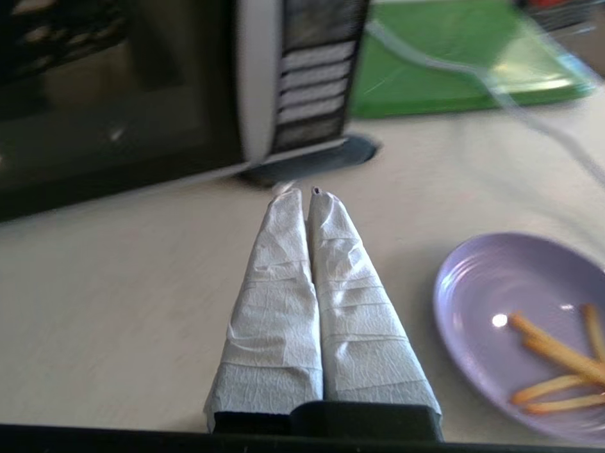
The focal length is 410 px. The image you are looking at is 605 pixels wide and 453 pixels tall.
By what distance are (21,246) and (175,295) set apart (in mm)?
176

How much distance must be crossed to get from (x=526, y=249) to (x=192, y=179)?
0.357 metres

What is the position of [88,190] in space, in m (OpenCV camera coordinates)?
(-0.208, -0.035, 0.383)

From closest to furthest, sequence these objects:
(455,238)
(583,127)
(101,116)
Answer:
(101,116) < (455,238) < (583,127)

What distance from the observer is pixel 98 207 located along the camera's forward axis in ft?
1.438

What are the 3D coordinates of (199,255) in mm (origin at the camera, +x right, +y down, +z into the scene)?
(-106, 30, 414)

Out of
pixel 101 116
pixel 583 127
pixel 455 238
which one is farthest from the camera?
pixel 583 127

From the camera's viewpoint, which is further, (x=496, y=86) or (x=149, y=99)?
(x=496, y=86)

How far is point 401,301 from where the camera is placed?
41.1 centimetres

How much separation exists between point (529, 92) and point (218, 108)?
458mm

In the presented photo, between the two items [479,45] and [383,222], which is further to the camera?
[479,45]

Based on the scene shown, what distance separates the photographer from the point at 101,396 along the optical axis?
0.325m

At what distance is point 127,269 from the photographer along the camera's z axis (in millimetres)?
397

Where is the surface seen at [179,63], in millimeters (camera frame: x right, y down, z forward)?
(-101, -133, 327)

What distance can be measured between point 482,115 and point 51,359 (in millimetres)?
591

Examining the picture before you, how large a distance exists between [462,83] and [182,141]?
1.379 ft

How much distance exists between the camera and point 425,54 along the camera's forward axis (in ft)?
2.103

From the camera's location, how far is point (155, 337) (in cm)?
36.0

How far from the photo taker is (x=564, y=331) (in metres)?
0.412

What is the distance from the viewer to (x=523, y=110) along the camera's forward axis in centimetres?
60.3

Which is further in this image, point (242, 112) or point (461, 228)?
point (461, 228)

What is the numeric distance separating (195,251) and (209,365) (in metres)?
0.120

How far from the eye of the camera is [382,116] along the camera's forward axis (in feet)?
1.876
